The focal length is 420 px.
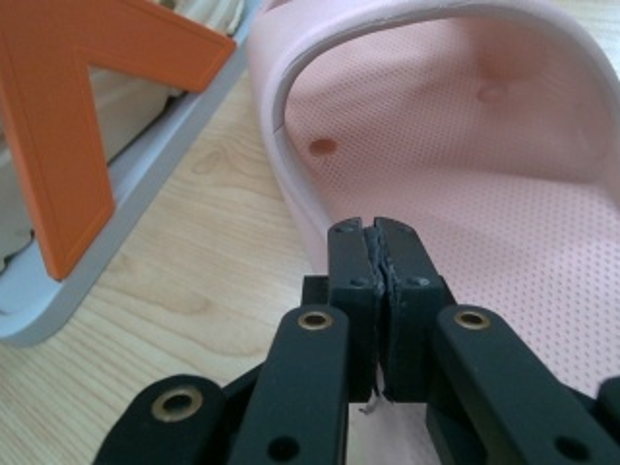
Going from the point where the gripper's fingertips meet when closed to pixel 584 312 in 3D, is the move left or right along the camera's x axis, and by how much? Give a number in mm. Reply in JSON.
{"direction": "right", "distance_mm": 54}

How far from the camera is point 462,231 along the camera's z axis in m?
0.141

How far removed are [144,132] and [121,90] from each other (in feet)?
0.083

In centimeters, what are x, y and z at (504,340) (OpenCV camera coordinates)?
(3.1, 1.7, 6.4)

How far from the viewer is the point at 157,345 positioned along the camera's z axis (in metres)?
0.164

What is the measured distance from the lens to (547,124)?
0.148m

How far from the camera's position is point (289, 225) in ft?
0.568

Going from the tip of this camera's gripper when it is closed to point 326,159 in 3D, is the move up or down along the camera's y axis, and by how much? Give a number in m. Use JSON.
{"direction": "up", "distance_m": 0.038}

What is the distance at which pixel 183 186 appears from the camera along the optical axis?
20.3 cm

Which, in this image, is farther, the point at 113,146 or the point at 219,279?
the point at 113,146

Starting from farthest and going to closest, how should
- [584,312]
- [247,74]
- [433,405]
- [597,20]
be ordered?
1. [247,74]
2. [597,20]
3. [584,312]
4. [433,405]

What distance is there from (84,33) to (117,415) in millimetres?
139

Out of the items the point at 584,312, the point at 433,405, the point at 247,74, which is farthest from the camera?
the point at 247,74

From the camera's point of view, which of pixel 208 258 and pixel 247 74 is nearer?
pixel 208 258

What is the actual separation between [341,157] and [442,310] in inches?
4.60

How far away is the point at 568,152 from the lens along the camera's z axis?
0.141 m

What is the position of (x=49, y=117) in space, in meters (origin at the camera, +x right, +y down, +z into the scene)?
(-0.093, -0.041, 0.155)

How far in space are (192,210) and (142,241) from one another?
2.6 centimetres

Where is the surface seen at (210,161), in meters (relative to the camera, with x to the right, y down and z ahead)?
(-0.048, -0.034, 0.206)

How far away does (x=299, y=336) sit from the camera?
0.223 feet

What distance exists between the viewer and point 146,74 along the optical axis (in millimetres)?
184

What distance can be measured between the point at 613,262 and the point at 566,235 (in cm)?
1.6

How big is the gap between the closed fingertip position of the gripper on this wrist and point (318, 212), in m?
0.044

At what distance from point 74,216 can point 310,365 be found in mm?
148

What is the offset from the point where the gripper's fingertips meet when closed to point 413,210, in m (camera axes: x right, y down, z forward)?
(0.024, -0.015, 0.047)

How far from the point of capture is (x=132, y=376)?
0.161m

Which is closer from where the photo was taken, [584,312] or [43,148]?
[584,312]
